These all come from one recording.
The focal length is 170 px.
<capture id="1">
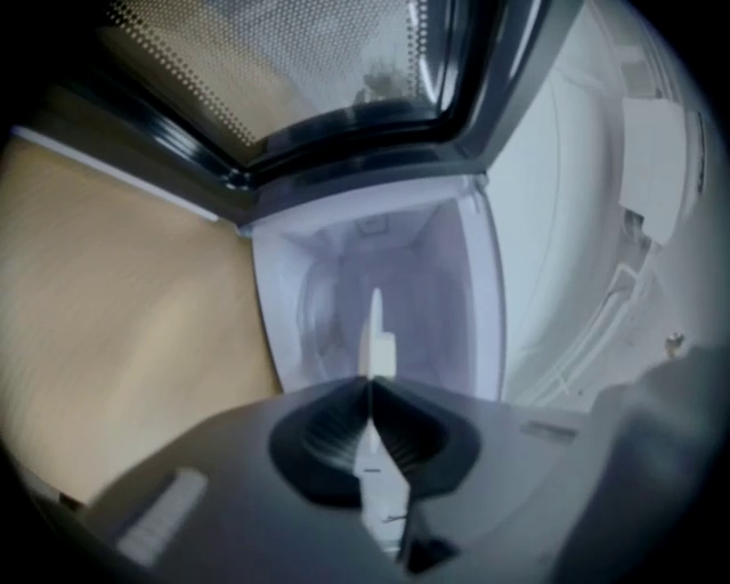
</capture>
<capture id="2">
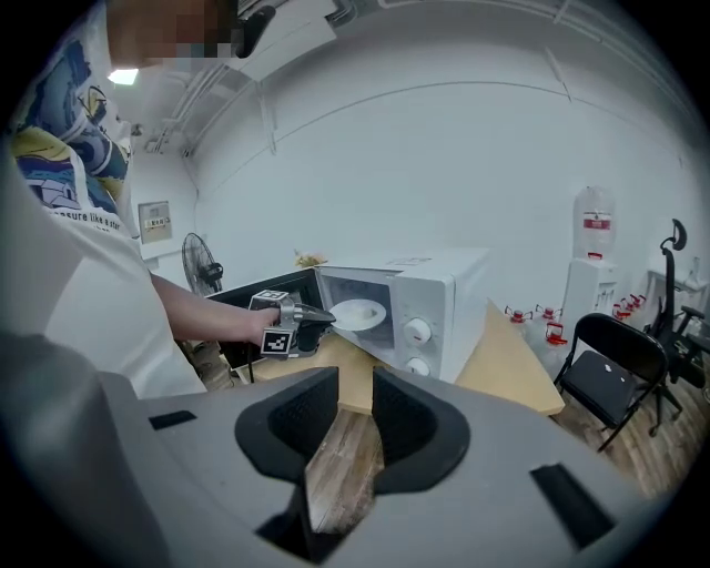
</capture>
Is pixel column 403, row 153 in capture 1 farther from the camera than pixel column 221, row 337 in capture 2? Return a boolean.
False
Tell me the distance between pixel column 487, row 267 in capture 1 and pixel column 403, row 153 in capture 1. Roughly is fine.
4 inches
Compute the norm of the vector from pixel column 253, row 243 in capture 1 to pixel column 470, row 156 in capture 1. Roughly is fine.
8 inches
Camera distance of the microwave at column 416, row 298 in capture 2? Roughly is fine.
9 inches
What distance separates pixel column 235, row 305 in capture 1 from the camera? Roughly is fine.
5 inches
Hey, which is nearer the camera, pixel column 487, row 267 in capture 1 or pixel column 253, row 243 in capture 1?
Pixel column 487, row 267 in capture 1
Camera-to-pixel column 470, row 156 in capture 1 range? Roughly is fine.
4 inches
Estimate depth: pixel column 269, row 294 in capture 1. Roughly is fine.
6 inches
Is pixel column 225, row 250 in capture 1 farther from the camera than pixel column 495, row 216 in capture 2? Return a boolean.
False
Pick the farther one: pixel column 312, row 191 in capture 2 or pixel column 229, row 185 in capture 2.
Pixel column 229, row 185 in capture 2
